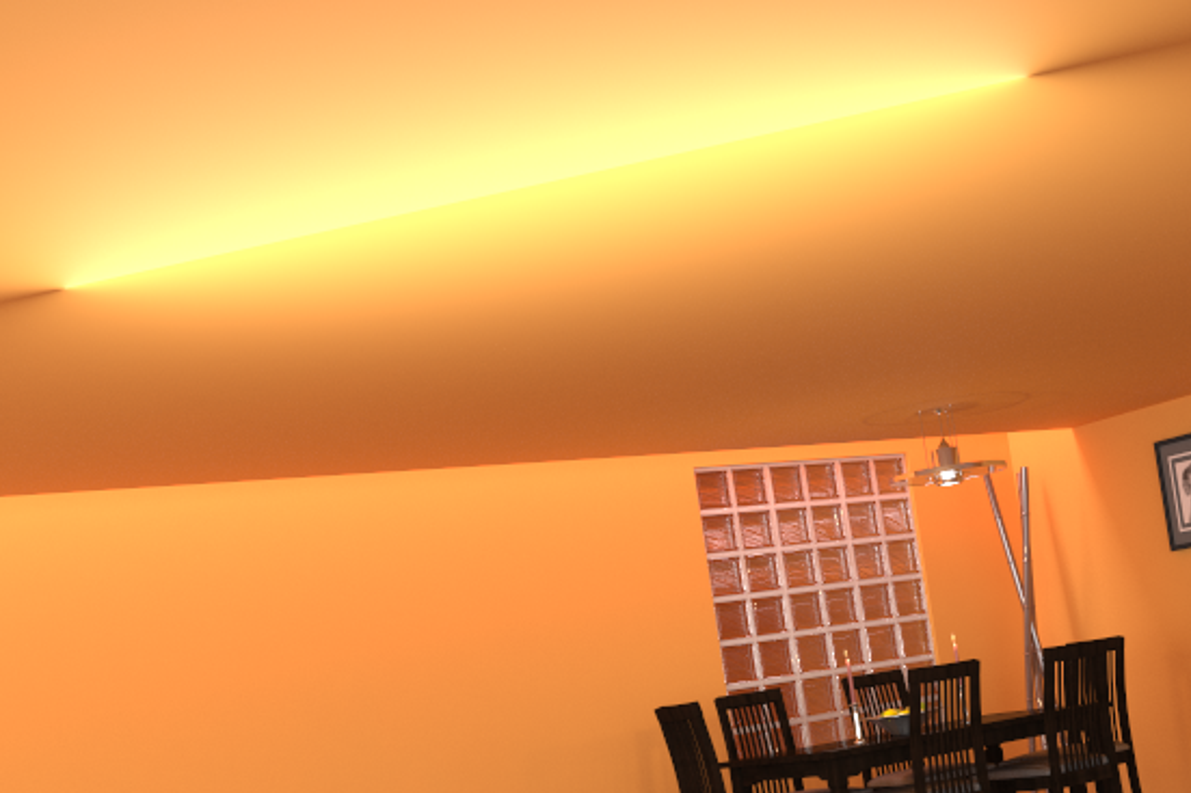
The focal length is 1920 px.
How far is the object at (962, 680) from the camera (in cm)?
691.7
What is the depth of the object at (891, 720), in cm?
674.1
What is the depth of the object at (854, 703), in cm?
652.4
